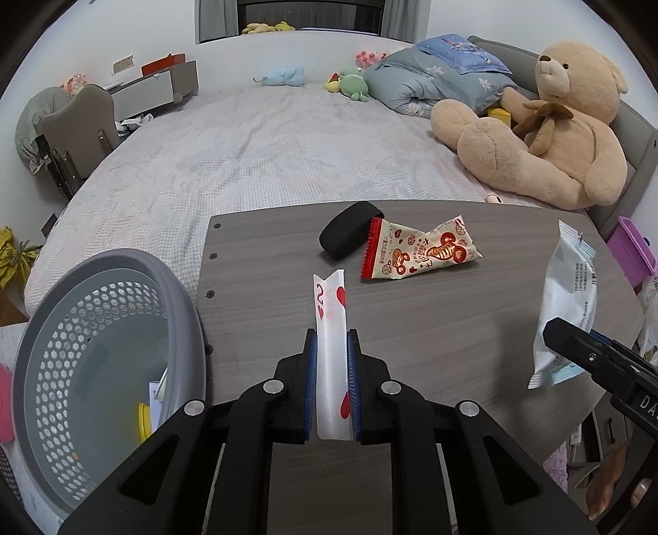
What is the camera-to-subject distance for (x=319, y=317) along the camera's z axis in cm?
12.3

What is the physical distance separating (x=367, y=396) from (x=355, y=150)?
0.626m

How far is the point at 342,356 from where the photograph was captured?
11.0 centimetres

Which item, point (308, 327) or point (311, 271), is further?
point (311, 271)

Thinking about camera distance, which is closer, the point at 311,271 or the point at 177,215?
the point at 311,271

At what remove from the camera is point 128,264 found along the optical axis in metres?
0.181

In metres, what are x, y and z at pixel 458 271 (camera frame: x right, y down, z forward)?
(0.123, -0.009, 0.220)

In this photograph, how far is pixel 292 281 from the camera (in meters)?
0.202

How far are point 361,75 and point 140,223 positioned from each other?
1.253 metres

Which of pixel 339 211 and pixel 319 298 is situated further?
pixel 339 211

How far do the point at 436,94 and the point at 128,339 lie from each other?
1273 mm

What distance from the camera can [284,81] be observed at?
1099 mm

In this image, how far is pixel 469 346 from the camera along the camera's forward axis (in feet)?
0.570

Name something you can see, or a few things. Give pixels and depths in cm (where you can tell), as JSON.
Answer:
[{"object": "grey perforated basket", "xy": [103, 371]}, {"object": "folded playing card", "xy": [331, 329], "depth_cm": 11.7}, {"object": "black oval case", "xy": [350, 234], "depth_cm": 19.6}, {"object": "bench", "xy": [452, 329], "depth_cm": 18.2}]

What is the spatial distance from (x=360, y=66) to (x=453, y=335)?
1688 millimetres

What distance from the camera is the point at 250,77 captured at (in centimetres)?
110.6

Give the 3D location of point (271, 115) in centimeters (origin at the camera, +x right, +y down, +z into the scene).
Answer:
(-20.9, -58.3, 74.0)

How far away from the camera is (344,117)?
76.7cm
